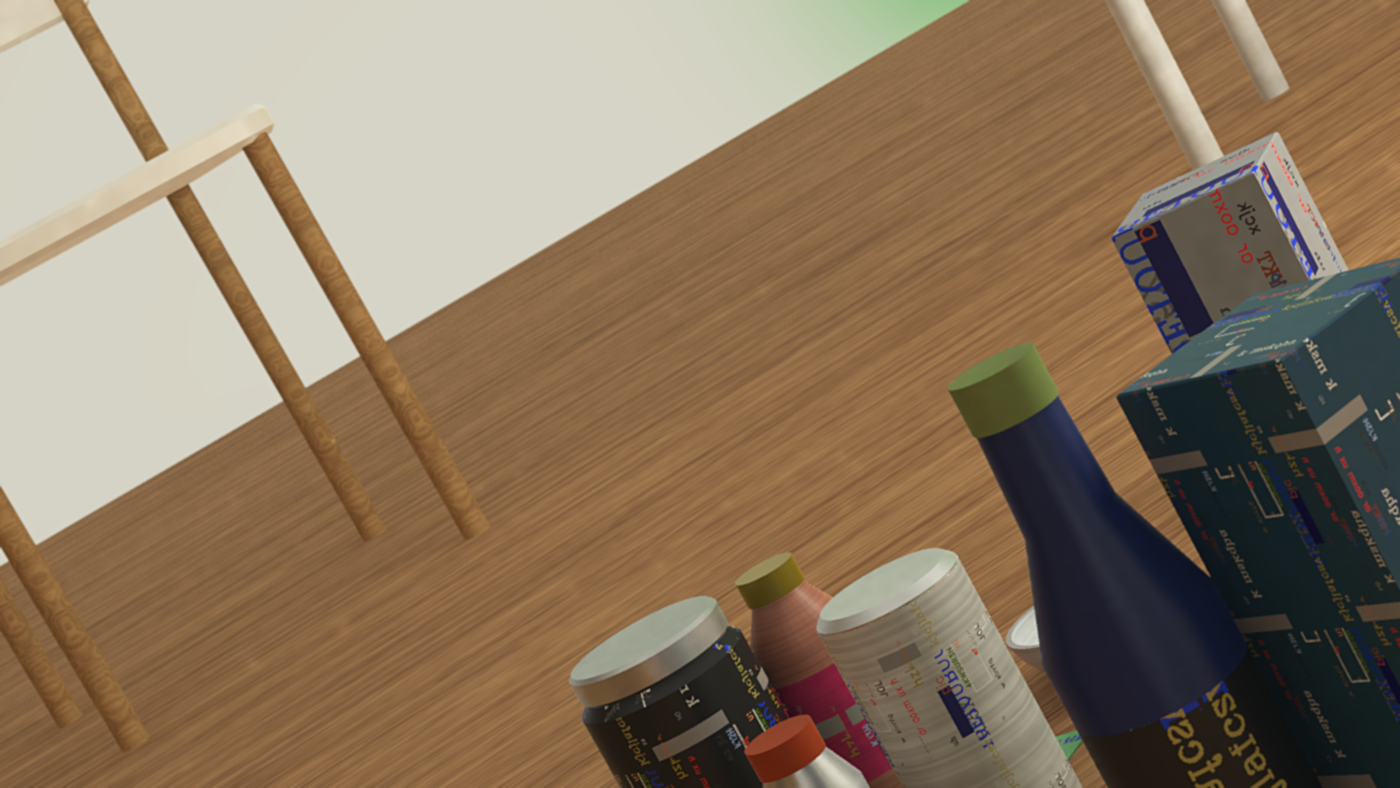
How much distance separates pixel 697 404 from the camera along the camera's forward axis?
2729 millimetres

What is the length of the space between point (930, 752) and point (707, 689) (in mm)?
133

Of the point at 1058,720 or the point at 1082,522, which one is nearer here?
the point at 1082,522

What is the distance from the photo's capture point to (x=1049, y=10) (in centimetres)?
487.7

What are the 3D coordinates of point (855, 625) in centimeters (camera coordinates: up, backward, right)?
(-9.4, -112.7, 6.3)

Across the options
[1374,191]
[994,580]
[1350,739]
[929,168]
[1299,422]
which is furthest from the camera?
[929,168]

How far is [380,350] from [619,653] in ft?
4.685

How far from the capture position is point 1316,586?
84.8 cm

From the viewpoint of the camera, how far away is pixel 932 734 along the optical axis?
1131 mm

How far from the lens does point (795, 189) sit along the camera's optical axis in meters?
4.227

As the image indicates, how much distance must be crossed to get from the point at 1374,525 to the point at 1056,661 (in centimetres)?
10.8

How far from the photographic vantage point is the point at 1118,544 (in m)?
0.853

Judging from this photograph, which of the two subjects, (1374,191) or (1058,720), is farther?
(1374,191)

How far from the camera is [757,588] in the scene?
1285mm

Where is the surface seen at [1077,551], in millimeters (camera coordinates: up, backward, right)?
(-48, -854, 116)

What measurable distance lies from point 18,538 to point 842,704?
1.410 m

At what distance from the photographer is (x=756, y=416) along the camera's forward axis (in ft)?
8.153
